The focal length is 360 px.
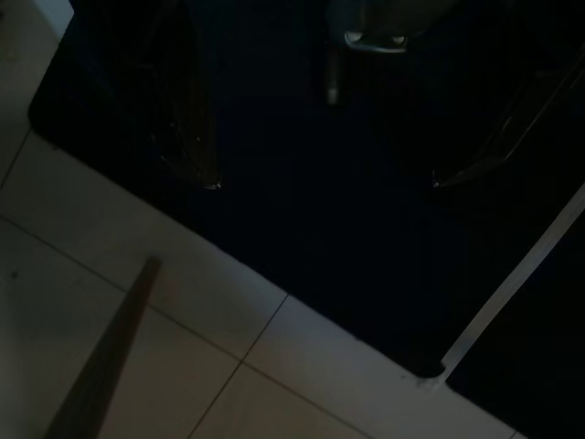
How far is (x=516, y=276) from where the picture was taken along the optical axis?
2.320 feet

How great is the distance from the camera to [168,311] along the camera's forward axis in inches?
29.01

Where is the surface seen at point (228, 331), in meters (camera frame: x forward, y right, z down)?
(0.747, -0.137, 0.214)

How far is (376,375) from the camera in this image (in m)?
0.760

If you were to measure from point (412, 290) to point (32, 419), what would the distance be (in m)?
0.888

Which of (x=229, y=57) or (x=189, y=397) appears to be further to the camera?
(x=189, y=397)

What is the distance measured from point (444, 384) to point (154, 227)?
0.676 meters

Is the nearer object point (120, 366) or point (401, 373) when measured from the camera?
point (120, 366)

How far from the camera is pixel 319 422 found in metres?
0.792

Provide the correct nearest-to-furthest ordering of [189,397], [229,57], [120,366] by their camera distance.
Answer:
1. [120,366]
2. [229,57]
3. [189,397]

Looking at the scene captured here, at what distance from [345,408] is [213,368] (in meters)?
0.296

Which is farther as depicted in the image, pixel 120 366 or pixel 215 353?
pixel 215 353

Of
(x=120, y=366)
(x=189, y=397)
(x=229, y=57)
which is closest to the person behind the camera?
(x=120, y=366)

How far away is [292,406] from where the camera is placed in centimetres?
78.4

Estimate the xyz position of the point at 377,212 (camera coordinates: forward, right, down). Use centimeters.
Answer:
(68.8, 15.6, -2.8)

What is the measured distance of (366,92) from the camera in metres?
0.635

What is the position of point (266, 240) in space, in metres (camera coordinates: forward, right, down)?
(0.703, -0.054, 0.025)

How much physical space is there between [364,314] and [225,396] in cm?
35.1

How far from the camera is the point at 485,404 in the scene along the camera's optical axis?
772 millimetres

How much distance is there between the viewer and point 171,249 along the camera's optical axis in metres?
0.708

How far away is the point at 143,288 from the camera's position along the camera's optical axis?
1.981 feet

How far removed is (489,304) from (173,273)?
632 mm

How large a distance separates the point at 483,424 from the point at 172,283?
731 millimetres
